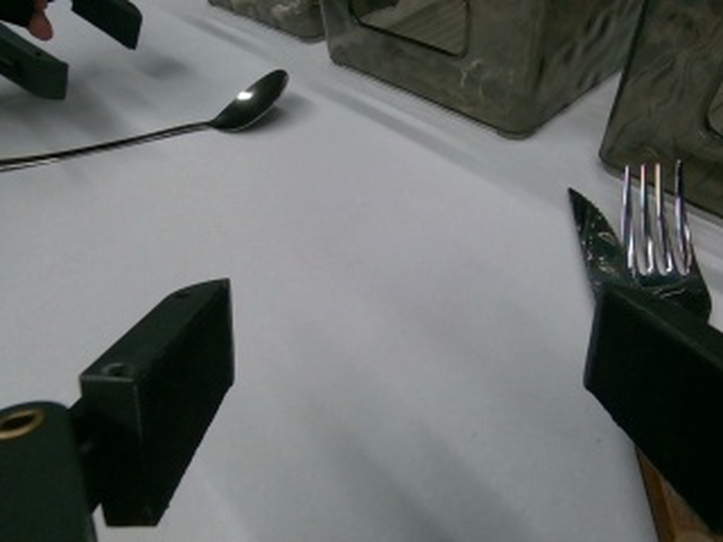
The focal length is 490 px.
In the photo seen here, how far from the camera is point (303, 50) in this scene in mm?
330

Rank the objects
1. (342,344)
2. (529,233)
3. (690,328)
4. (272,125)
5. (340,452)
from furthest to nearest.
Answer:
1. (272,125)
2. (529,233)
3. (342,344)
4. (340,452)
5. (690,328)

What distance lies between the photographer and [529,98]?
0.22 metres

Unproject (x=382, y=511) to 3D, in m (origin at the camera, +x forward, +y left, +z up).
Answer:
(0.133, -0.006, -0.065)

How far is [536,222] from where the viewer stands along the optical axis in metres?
0.20

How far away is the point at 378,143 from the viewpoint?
9.73 inches

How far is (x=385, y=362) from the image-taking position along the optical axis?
0.16 metres

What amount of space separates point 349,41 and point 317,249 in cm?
15.0

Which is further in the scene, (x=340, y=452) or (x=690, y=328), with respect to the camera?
(x=340, y=452)

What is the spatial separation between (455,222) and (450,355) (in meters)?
0.06

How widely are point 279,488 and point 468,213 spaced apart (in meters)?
0.13

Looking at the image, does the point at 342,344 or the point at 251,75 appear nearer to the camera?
the point at 342,344

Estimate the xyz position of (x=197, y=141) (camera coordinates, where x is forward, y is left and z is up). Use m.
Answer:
(0.272, 0.091, 0.072)

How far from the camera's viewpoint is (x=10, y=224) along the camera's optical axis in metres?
0.24

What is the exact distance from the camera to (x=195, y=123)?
286 millimetres

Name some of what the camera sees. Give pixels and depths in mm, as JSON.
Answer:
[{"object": "spoon", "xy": [166, 129], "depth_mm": 283}, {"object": "fork", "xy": [654, 231], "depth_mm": 183}]

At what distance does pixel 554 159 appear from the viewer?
0.726ft

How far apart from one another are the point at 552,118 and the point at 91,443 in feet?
0.79
